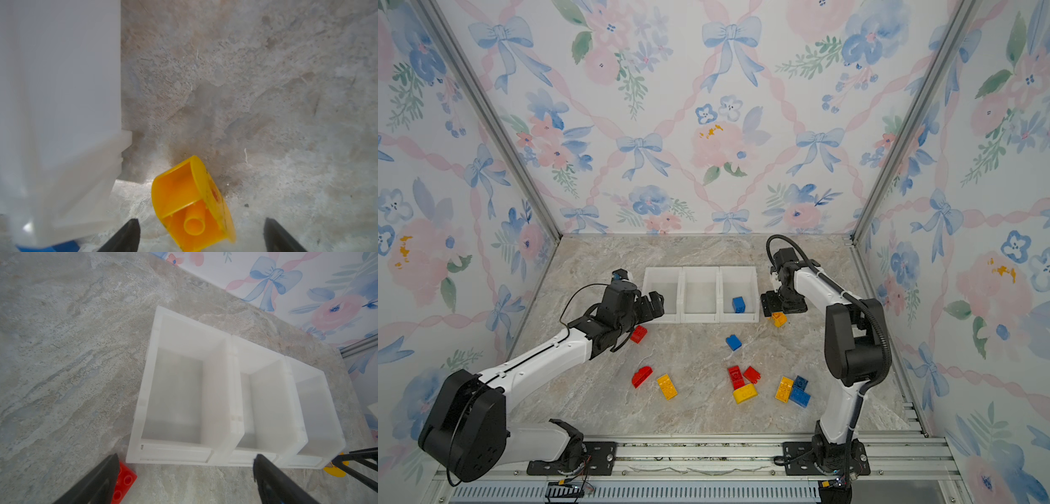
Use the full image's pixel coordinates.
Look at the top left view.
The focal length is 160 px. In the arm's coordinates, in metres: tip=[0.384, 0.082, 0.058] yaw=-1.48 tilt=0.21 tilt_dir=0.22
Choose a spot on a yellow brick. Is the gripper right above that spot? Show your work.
Yellow brick: at (184, 199)
Spot straight below the gripper: (201, 225)
Offset right in the picture ≈ -0.010 m
Offset up in the picture ≈ 0.015 m
Picture right, in the arm's axes = (cos(yaw), sin(yaw)) = (cos(-1.48), sin(-1.48)) = (0.091, -0.996)
Picture up, in the arm's axes = (-sin(yaw), cos(yaw)) = (0.996, 0.091)
Move = offset right × picture right + offset up × picture up = -0.010 × (0.091, -0.996) + 0.015 × (0.996, 0.091) = (0.014, 0.011) m
New position = tip + move = (0.384, 0.082) + (0.014, 0.011) = (0.398, 0.093) m
Distance to move = √(0.014² + 0.011²) = 0.018 m
Lined up (within 0.02 m)? 0.018 < 0.02, so yes
